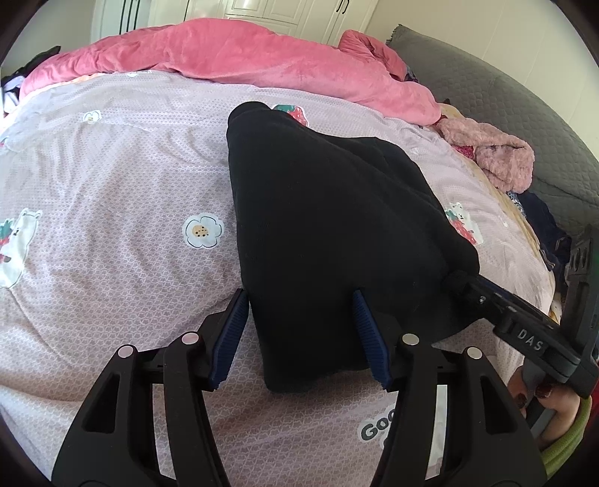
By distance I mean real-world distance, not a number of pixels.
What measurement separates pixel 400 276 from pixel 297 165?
0.10 metres

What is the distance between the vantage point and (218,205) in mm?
192

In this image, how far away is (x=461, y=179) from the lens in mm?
412

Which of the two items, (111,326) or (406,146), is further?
(406,146)

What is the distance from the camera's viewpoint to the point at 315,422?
0.325 ft

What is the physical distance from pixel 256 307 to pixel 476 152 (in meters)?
1.04

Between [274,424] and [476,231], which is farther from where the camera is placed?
[476,231]

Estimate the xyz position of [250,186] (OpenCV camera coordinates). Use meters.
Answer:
(-0.032, -0.034, 0.147)

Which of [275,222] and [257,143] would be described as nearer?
[275,222]

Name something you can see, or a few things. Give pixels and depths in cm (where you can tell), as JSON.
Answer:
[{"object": "grey headboard", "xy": [524, 97]}, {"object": "folded black garment", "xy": [321, 232], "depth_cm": 12.8}, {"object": "lilac printed bedsheet", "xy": [112, 180], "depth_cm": 16.2}, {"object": "pink duvet", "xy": [239, 56], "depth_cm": 33.4}, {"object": "fluffy pink garment", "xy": [493, 157]}]

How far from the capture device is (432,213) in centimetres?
16.1

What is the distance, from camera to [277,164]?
0.489ft

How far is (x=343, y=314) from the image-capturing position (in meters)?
0.11

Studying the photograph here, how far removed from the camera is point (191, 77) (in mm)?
337

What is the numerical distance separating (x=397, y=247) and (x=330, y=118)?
302mm

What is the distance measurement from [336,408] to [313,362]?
3.9 centimetres

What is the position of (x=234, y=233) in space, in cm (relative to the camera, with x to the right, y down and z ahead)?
(-5.2, -0.4, 18.0)

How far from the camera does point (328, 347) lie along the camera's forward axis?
0.11 meters
